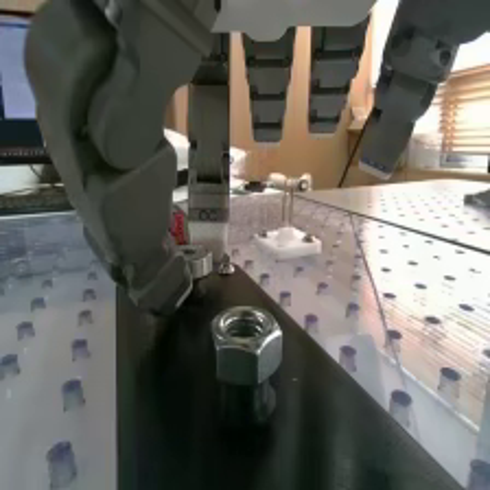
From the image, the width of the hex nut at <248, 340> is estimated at 0.018 m.
